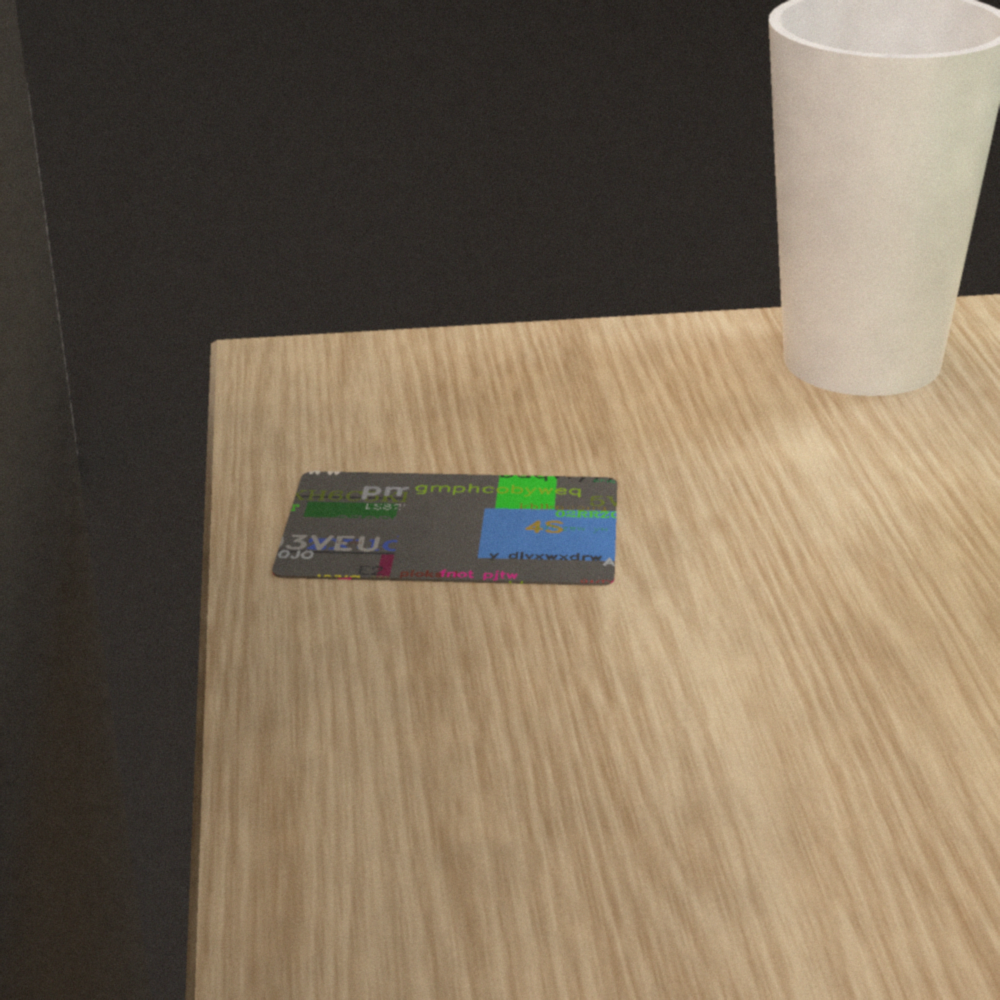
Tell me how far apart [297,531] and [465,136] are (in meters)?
2.532

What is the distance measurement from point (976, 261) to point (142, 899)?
4.914 feet

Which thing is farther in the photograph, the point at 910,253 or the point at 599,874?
the point at 910,253

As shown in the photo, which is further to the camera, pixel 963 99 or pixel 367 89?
pixel 367 89

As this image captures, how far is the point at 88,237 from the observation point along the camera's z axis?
8.699 feet

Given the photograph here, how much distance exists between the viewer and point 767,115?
3.047 m

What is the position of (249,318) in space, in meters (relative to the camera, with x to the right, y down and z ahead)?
(-0.307, -0.222, 2.416)

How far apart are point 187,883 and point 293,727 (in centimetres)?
111.6

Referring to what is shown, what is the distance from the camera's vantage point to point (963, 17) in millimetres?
563

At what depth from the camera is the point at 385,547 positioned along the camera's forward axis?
1.655ft

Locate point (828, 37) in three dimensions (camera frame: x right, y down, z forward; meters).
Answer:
(0.096, -0.135, 0.575)

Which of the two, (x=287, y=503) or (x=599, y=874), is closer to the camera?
(x=599, y=874)

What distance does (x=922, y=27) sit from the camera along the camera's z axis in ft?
1.878

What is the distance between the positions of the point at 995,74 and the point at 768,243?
2.093 metres

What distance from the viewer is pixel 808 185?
54.9 centimetres

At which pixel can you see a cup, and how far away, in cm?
(877,180), 53.7 cm

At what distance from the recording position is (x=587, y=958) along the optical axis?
37.4 cm

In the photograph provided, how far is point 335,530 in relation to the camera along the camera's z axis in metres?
0.512
